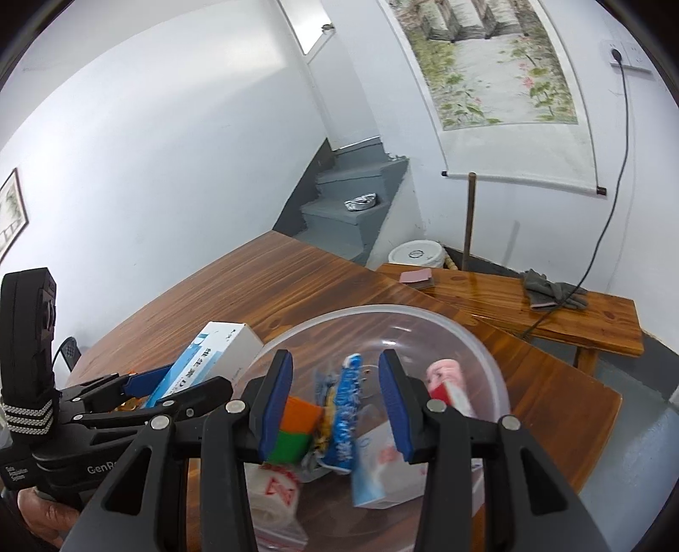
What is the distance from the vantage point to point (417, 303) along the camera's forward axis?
0.906 ft

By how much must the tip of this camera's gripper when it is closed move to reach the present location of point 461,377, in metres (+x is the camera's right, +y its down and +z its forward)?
(0.085, 0.022, 0.024)

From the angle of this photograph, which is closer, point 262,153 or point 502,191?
point 502,191

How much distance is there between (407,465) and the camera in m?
0.101

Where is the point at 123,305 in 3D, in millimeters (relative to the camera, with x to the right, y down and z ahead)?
(-1708, 126, 1609)

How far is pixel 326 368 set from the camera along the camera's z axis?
0.241 m

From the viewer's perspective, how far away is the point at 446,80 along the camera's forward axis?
0.731 metres

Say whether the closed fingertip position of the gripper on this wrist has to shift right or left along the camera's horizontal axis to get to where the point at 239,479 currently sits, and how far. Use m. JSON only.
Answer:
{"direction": "left", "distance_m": 0.024}

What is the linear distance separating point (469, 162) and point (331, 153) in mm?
1368

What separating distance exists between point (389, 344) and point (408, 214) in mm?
1316

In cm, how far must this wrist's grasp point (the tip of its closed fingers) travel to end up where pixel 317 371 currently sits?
12.1

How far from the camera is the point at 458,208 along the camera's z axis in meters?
1.131

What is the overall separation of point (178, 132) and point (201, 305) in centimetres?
172.8

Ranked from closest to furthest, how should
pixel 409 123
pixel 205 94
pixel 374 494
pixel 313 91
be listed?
pixel 374 494, pixel 409 123, pixel 205 94, pixel 313 91

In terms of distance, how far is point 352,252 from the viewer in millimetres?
1444

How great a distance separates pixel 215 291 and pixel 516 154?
1.080m

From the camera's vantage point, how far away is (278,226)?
2009 mm

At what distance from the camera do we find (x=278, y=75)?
5.079 feet

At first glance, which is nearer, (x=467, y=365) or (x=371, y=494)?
(x=371, y=494)

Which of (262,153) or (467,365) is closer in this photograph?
(467,365)

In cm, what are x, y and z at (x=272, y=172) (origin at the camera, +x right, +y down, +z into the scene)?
(-47.8, -91.9, 184.6)

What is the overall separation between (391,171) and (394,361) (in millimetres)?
1372

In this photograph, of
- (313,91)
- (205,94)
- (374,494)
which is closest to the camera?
(374,494)

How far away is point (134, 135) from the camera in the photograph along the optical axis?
125.2 centimetres

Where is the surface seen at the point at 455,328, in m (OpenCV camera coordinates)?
(0.092, 0.029, 0.181)

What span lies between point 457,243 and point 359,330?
1240 mm

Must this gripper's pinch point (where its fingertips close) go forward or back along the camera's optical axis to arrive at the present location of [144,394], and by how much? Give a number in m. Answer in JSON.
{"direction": "forward", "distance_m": 0.022}
